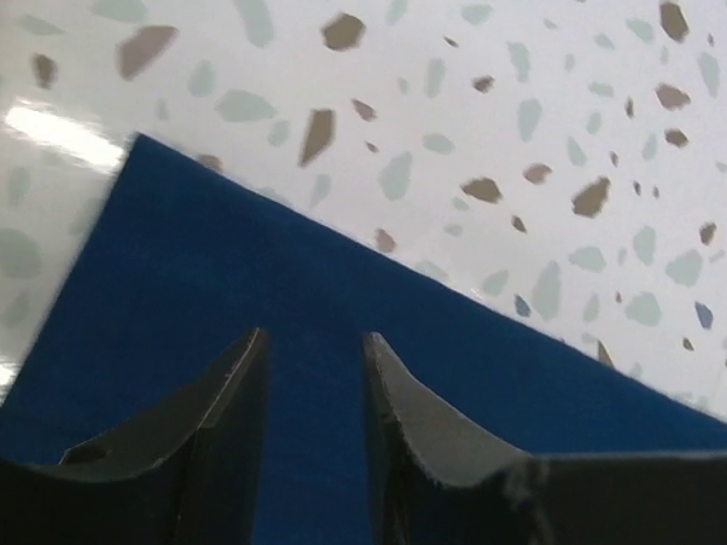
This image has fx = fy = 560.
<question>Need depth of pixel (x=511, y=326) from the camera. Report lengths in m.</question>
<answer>0.256 metres</answer>
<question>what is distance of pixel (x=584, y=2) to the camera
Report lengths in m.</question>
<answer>0.261 metres</answer>
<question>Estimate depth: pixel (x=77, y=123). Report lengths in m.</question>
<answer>0.198 metres</answer>
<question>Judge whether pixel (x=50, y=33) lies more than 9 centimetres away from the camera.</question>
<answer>Yes</answer>
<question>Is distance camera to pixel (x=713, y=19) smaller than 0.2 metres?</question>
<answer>No</answer>
